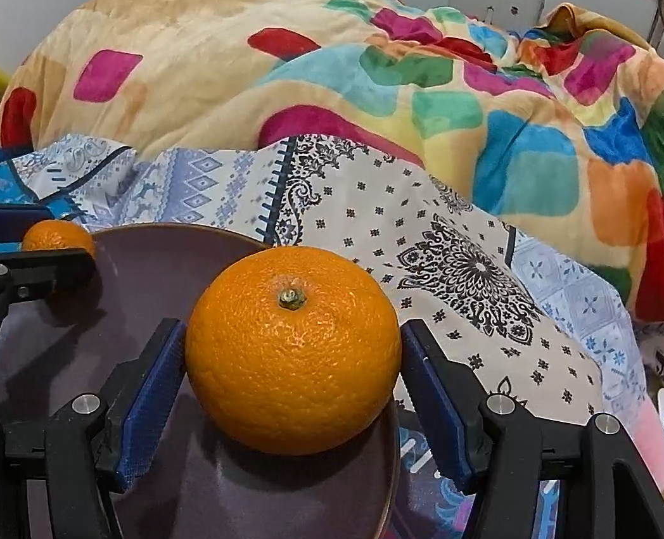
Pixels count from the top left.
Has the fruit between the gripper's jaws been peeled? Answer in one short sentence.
No, it still has its peel on.
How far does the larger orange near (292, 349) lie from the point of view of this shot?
Maybe 9.2 centimeters.
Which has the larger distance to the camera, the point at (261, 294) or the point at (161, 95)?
The point at (161, 95), by depth.
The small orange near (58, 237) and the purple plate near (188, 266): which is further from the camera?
My answer is the purple plate.
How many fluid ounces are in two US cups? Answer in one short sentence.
Two US cups hold 16 fluid ounces.
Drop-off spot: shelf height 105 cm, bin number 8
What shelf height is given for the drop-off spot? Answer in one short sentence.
The shelf height is 105 cm.
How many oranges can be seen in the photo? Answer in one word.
Two
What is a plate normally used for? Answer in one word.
Serving
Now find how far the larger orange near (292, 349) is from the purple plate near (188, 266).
The distance is about 10.1 centimeters.
